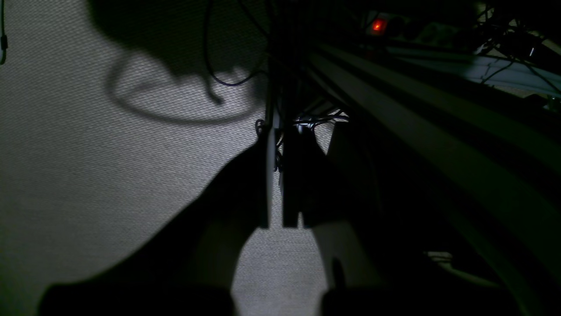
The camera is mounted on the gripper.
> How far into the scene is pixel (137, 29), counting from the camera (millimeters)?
485 millimeters
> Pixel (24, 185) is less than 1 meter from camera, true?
yes
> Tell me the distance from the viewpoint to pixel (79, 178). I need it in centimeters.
64.7 centimeters
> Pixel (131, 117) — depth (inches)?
22.5 inches
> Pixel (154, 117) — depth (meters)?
0.576 meters
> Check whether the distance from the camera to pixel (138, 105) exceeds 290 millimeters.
yes
